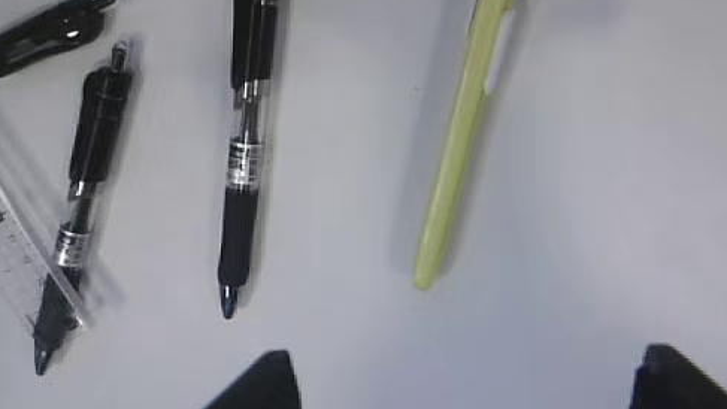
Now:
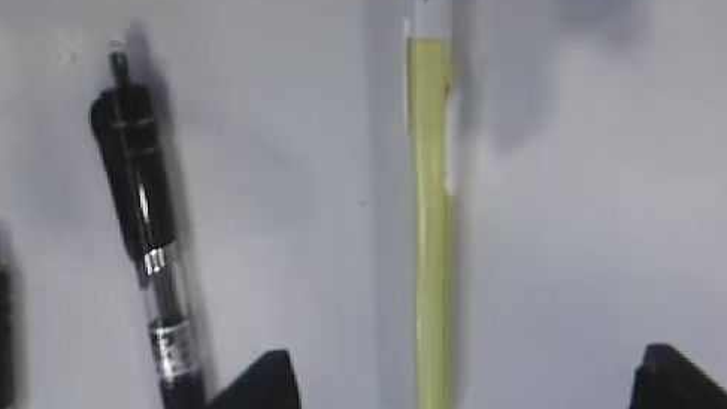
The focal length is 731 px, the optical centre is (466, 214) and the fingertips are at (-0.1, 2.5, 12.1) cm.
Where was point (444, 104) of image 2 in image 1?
[499, 21]
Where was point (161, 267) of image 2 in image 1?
[254, 97]
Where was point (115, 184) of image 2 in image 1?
[238, 22]
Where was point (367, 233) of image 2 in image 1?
[414, 114]
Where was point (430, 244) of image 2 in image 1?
[459, 132]
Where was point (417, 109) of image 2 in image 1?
[478, 19]
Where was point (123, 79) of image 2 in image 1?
out of view
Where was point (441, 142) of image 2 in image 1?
[489, 50]
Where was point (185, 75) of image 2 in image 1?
out of view
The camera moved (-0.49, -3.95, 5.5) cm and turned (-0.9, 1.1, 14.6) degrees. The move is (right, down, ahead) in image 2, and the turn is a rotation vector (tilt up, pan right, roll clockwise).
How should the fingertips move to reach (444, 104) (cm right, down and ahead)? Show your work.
In image 1: (499, 21)
Lens distortion: small
With the camera's turn undone = (499, 21) rotated by (0.9, -1.1, -14.6) degrees = (434, 8)
Parallax in y = 8 − 104 = -96 px
Pixels from centre = 8 − 214 = -206 px
Depth = (focal length × move down − pixels from centre × move ahead) / parallax = (731 × (-3.95) − (-206) × 5.5) / (-96) = (-2887.45 − (-1133)) / (-96) = -1754.45 / (-96) = 18.3 cm
Right of the camera = (x − centre x) × depth / focal length = (444 − 466) × 18.3 / 731 = -0.6 cm
Down from the camera = (y − centre y) × depth / focal length = (104 − 214) × 18.3 / 731 = -2.8 cm
Offset = (right, down, depth) − fingertips = (-0.6, -2.8, 18.3) − (-0.1, 2.5, 12.1) = (-0.5, -5.3, 6.2) cm
Between the fingers? no
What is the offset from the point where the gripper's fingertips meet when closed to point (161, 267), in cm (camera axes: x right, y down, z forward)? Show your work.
In image 1: (254, 97)
Lens distortion: small
With the camera's turn undone = (254, 97) rotated by (0.9, -1.1, -14.6) degrees = (214, 144)
Parallax in y = 144 − 267 = -123 px
Pixels from centre = 144 − 214 = -70 px
Depth = (focal length × move down − pixels from centre × move ahead) / parallax = (731 × (-3.95) − (-70) × 5.5) / (-123) = (-2887.45 − (-385)) / (-123) = -2502.45 / (-123) = 20.3 cm
Right of the camera = (x − centre x) × depth / focal length = (161 − 466) × 20.3 / 731 = -8.5 cm
Down from the camera = (y − centre y) × depth / focal length = (267 − 214) × 20.3 / 731 = 1.5 cm
Offset = (right, down, depth) − fingertips = (-8.5, 1.5, 20.3) − (-0.1, 2.5, 12.1) = (-8.4, -1.0, 8.2) cm
Between the fingers? no
